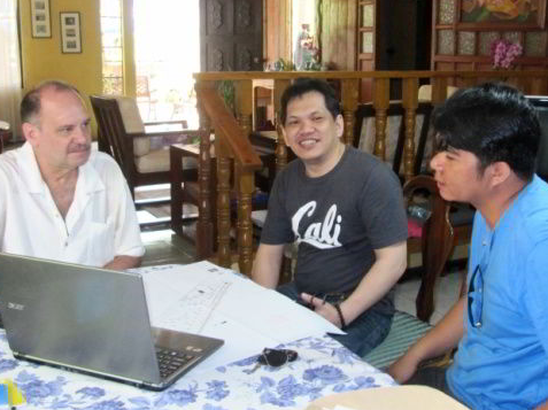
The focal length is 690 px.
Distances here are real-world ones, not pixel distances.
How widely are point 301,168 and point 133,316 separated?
3.65 ft

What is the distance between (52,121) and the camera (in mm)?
1850

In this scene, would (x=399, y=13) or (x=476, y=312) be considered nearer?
(x=476, y=312)

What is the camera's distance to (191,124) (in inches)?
426

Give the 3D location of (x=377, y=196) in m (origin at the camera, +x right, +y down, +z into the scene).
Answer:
(0.30, -0.02, 1.98)

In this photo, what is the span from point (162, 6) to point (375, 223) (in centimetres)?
879

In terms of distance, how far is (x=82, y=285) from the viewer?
3.78ft

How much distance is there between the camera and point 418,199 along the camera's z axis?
159 inches

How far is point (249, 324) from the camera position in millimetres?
1472

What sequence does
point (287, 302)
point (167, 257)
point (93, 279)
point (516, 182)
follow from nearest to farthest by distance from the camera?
point (93, 279) → point (516, 182) → point (287, 302) → point (167, 257)

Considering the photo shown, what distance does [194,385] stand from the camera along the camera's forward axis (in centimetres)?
122

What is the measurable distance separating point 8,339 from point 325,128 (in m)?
1.07

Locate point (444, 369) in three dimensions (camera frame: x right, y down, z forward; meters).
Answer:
(0.43, 0.41, 1.76)

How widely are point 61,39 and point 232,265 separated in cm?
699

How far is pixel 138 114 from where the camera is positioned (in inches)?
224

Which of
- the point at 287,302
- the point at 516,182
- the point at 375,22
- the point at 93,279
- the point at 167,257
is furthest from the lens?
the point at 375,22

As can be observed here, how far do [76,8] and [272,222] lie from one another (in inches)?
329

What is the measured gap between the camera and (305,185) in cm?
211

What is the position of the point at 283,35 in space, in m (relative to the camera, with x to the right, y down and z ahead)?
(0.12, -2.27, 9.11)

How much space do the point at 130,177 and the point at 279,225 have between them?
346 cm

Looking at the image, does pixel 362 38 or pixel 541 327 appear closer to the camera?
pixel 541 327

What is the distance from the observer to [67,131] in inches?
73.0

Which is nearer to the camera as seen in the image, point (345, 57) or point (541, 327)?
point (541, 327)
